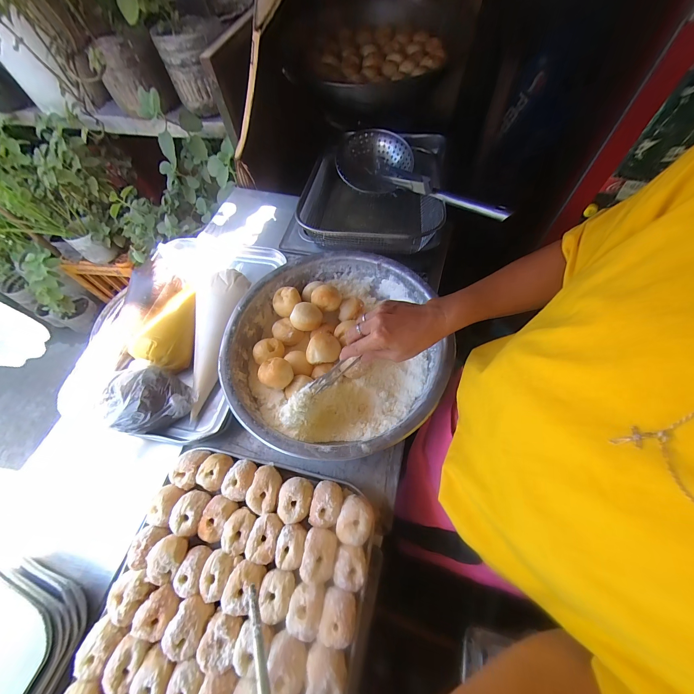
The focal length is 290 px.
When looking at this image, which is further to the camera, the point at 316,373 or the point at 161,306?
the point at 161,306

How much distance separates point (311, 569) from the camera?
0.329 metres

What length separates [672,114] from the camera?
0.631 m

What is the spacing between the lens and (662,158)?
691 mm

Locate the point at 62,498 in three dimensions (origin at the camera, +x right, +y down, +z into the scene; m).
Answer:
(-0.425, 0.226, 0.436)

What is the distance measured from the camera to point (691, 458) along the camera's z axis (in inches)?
5.53

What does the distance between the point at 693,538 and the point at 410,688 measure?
0.586 m

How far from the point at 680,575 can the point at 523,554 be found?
9.8cm

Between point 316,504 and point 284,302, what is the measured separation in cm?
30.0

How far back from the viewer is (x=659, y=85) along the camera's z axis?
52.1 cm

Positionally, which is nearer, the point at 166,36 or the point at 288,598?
the point at 288,598

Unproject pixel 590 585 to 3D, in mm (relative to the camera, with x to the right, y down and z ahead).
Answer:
(145, 142, 174)

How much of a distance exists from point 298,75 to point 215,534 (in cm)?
83.6

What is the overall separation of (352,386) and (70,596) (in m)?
0.436

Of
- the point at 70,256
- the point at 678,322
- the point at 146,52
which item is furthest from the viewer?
the point at 70,256

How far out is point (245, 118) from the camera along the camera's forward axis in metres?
0.581

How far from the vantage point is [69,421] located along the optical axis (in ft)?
1.535

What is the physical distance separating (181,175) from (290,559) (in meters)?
1.174

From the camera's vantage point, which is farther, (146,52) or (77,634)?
(146,52)

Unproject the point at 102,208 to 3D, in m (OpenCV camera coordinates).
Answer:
(-0.970, -0.549, 1.155)

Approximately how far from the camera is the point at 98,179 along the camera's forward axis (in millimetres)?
1070

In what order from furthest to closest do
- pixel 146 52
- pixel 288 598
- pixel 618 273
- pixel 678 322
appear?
1. pixel 146 52
2. pixel 288 598
3. pixel 618 273
4. pixel 678 322

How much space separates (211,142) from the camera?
99.1 cm
